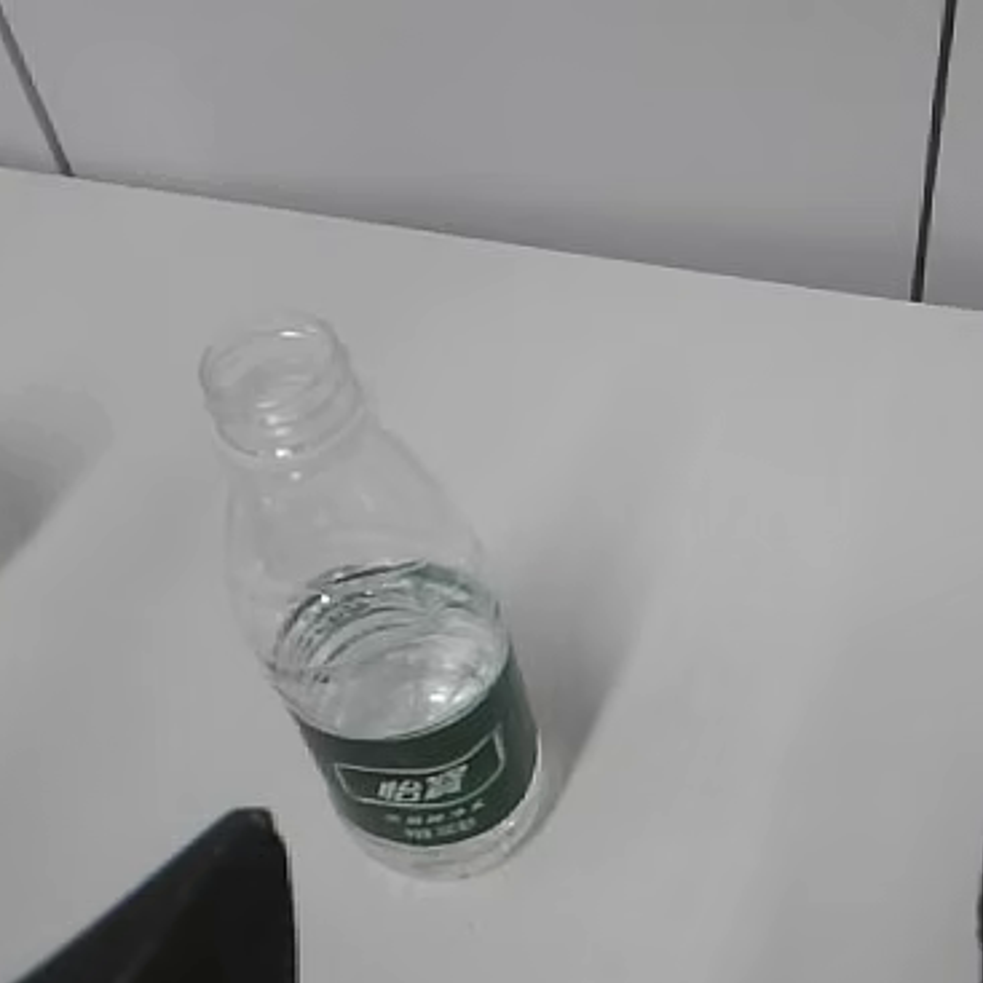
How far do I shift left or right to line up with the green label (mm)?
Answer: left 47 millimeters
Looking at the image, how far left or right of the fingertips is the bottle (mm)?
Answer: left 58 millimeters
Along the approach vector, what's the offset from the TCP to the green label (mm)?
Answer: around 184 millimeters
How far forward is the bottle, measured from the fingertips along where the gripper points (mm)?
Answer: around 170 millimeters
